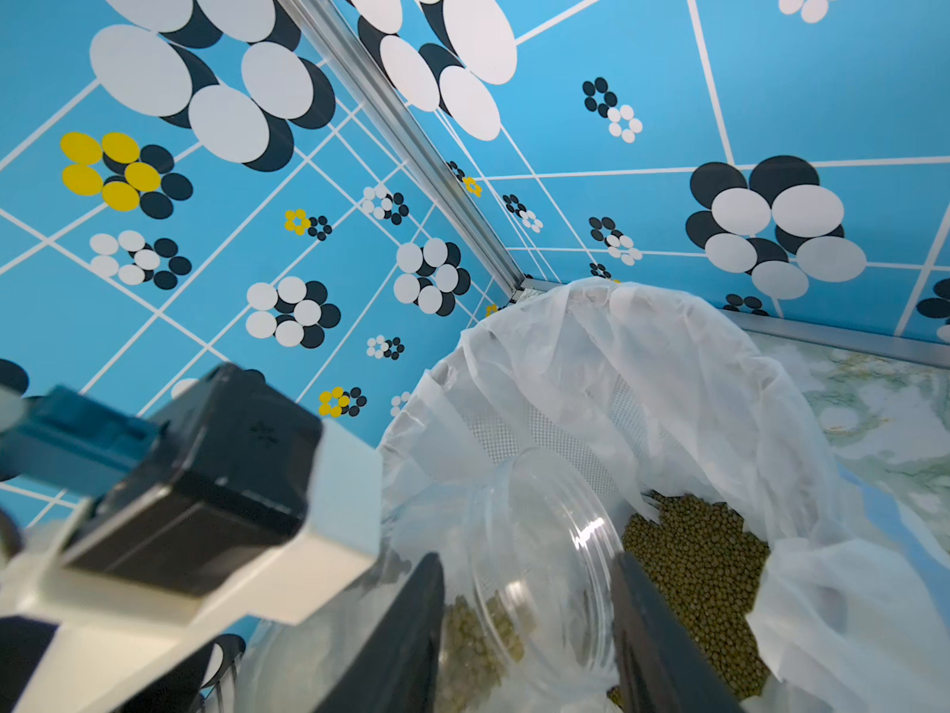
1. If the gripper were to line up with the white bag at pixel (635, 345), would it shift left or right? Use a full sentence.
To grasp the white bag at pixel (635, 345), the jaws have to slide right.
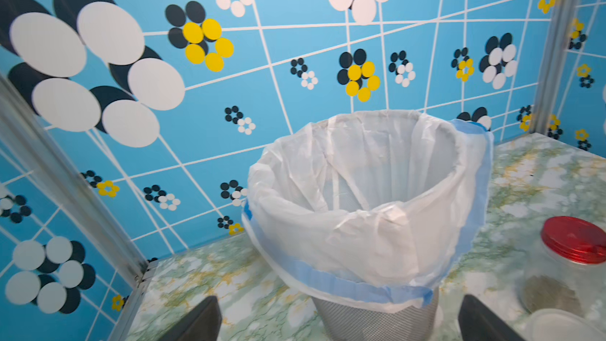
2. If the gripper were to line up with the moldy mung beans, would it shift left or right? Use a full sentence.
To grasp the moldy mung beans, the jaws have to slide right.
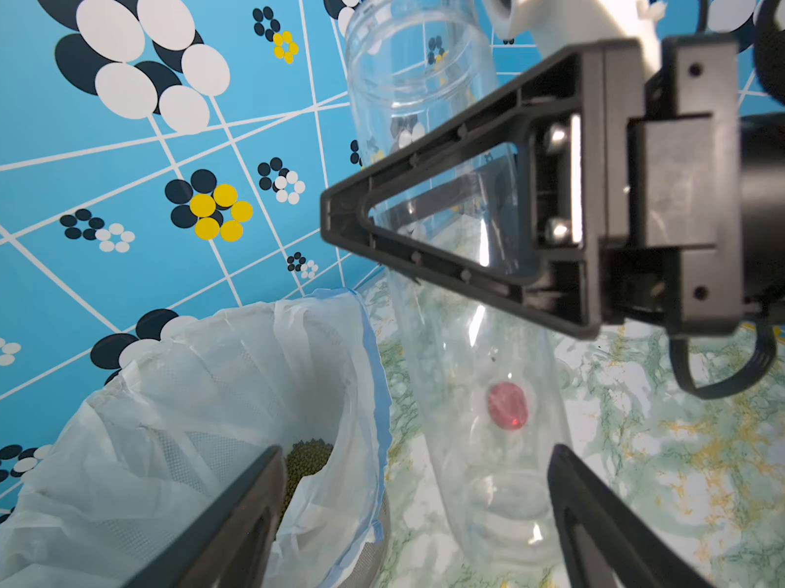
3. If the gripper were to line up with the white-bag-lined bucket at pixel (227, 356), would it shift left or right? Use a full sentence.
To grasp the white-bag-lined bucket, the jaws have to slide left.
